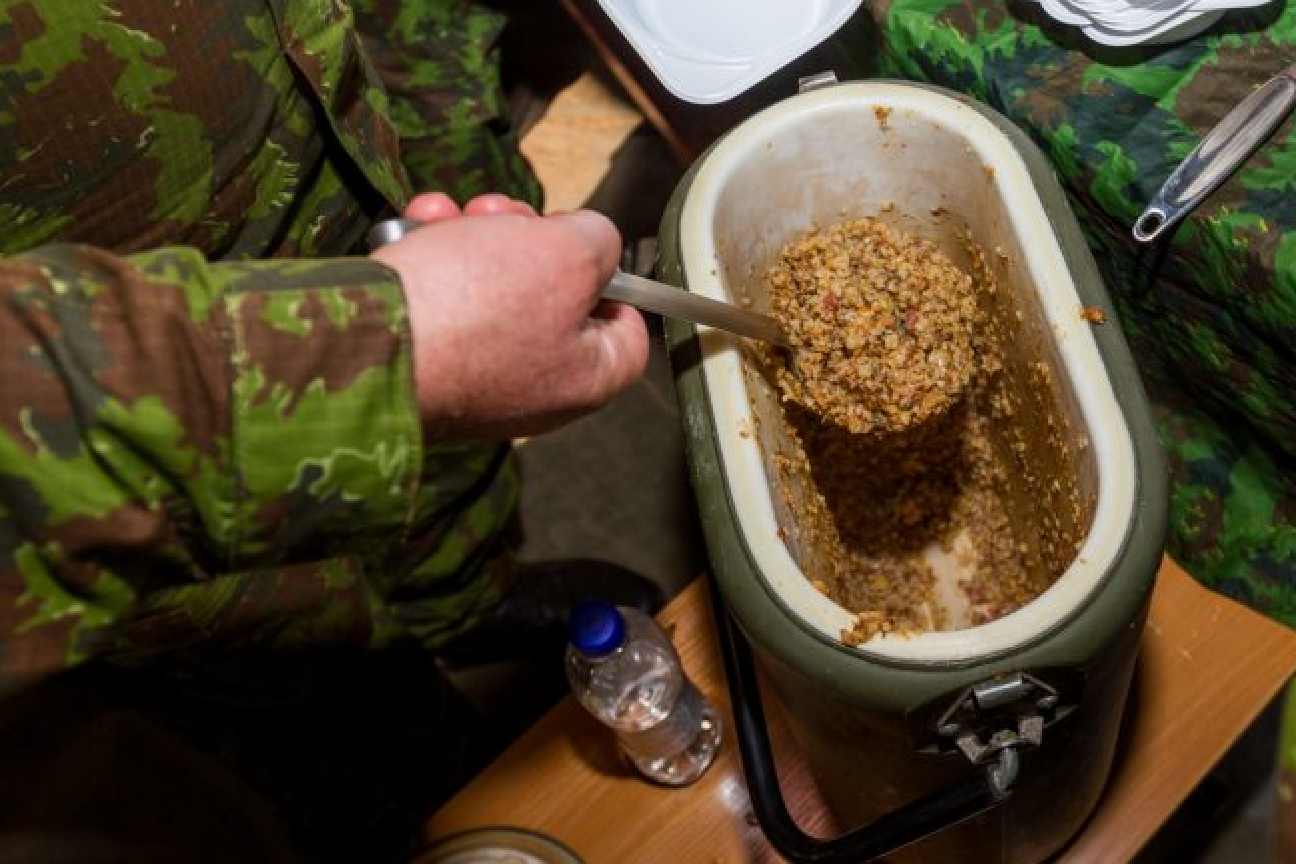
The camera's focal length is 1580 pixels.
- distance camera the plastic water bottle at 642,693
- The camera is 82.5 cm from the plastic water bottle at 642,693.
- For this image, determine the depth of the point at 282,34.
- Roughly 72.1 cm from the viewpoint.
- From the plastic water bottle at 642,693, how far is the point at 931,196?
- My estimate is 30.5 cm.
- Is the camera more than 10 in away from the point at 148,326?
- yes
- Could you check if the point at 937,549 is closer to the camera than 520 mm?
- no
